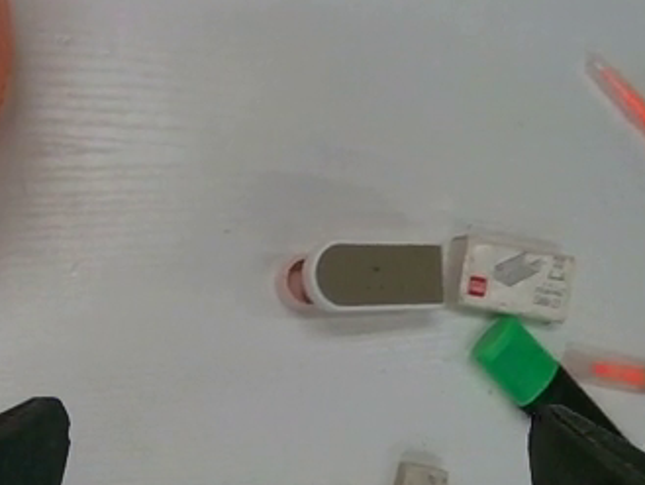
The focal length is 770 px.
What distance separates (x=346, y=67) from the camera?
33.8cm

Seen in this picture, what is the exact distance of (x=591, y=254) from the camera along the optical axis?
361 millimetres

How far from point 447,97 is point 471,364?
119mm

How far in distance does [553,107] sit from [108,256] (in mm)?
212

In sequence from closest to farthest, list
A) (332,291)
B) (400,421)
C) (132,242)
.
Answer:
(332,291), (132,242), (400,421)

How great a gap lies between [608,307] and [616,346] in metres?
0.019

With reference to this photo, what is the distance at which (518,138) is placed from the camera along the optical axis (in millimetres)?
357

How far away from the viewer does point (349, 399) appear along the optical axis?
0.321 metres

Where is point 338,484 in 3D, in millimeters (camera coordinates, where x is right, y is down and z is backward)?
(7, 102, -315)

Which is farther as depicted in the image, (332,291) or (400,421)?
(400,421)

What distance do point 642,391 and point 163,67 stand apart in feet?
0.853

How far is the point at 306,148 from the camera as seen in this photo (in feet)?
1.081

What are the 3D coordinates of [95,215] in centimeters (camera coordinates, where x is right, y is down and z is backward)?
(-8.9, -1.0, -30.2)

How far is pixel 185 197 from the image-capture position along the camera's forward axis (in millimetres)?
313

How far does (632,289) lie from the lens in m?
0.365

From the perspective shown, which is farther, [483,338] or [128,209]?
[483,338]

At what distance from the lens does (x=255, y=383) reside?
0.311m

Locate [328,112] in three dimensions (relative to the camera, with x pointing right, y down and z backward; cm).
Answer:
(0.3, -5.4, -33.4)

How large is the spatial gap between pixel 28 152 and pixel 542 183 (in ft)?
0.729

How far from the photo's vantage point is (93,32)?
311mm

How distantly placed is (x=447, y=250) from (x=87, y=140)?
158mm

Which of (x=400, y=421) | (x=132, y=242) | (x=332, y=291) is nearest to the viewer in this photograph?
(x=332, y=291)

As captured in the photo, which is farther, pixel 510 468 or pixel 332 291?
pixel 510 468
